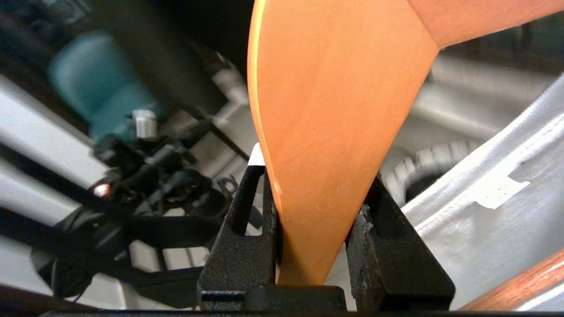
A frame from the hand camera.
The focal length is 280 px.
Q: what depth is point [524, 57] at
A: 766 millimetres.
